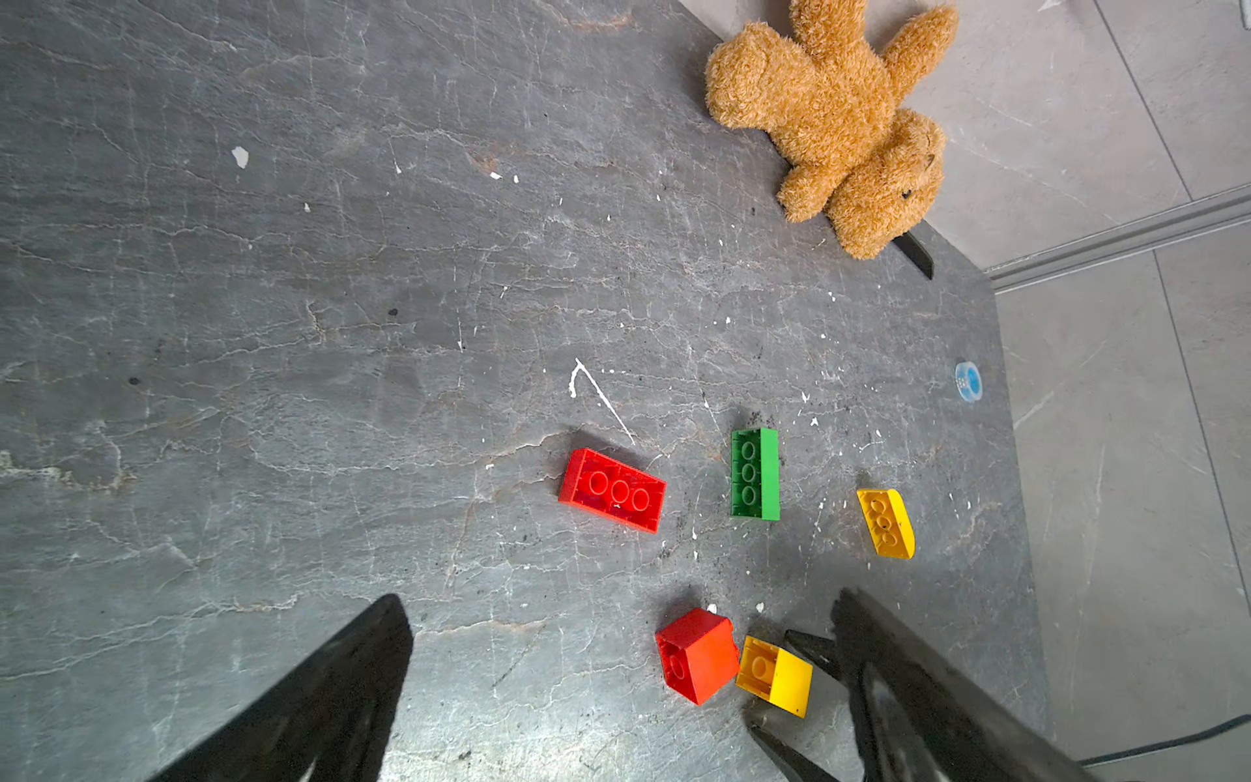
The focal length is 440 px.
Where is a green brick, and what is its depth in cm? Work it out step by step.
Position in the image: (753, 468)
Edges: (731, 475), (779, 474)
Size in pixels = sqrt((779 - 731)**2 + (475 - 474)**2) = 48 px
Physical size ~ 3.8 cm
Distance from the camera = focal length * physical size / size in pixels = 440 * 3.8 / 48 = 34.8 cm
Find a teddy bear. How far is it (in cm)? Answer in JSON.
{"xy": [814, 88], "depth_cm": 40.3}
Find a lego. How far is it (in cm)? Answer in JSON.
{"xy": [619, 492], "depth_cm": 27.5}
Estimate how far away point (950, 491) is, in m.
0.54
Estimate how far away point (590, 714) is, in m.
0.26
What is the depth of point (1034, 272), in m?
0.74
